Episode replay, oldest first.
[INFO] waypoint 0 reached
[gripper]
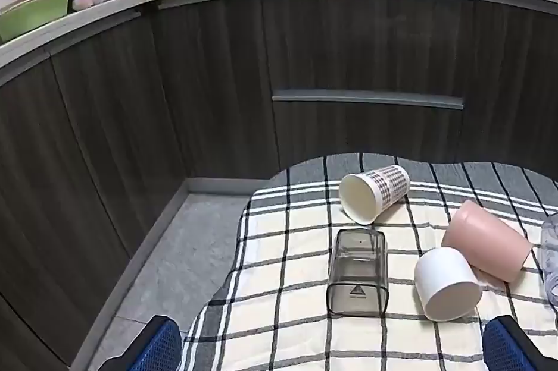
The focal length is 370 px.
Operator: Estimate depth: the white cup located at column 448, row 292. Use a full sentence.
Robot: From the viewpoint of this photo, the white cup located at column 448, row 292 is 365 mm away.
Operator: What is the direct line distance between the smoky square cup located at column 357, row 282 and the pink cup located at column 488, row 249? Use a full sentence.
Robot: The actual distance between the smoky square cup located at column 357, row 282 and the pink cup located at column 488, row 249 is close to 167 mm.
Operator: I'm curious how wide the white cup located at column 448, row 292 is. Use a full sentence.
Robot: To grasp the white cup located at column 448, row 292, the gripper must open about 66 mm.
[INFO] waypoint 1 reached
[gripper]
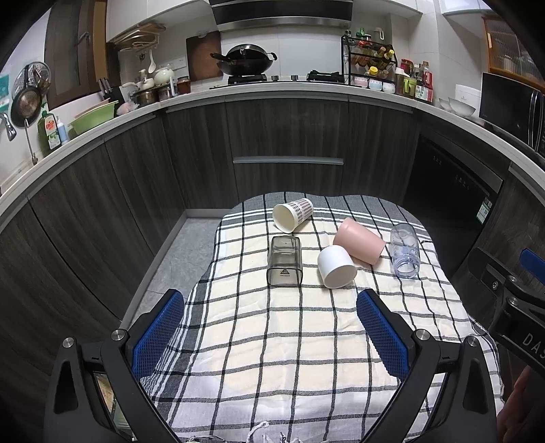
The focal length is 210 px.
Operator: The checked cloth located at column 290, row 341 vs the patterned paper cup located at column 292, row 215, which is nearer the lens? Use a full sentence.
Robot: Of the two, the checked cloth located at column 290, row 341 and the patterned paper cup located at column 292, row 215, the one nearest the camera is the checked cloth.
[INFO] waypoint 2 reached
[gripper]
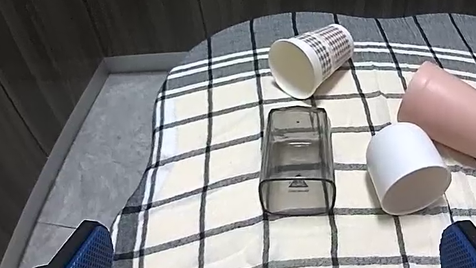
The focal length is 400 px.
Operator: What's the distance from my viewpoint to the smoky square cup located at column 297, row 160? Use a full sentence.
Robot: Looking through the camera, the smoky square cup located at column 297, row 160 is about 409 mm away.
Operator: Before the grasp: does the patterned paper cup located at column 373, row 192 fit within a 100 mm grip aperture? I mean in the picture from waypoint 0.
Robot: yes
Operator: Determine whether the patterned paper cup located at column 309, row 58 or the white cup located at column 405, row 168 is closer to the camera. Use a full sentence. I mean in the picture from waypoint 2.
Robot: The patterned paper cup located at column 309, row 58 and the white cup located at column 405, row 168 differ in depth, and the closer of them is the white cup.
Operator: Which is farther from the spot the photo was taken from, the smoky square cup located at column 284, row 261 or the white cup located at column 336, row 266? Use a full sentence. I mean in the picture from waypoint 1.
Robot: Depth comparison of the smoky square cup located at column 284, row 261 and the white cup located at column 336, row 266: the farther is the smoky square cup.
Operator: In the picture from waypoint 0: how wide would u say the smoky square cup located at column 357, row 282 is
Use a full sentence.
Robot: The physical width of the smoky square cup located at column 357, row 282 comes out to 74 mm.
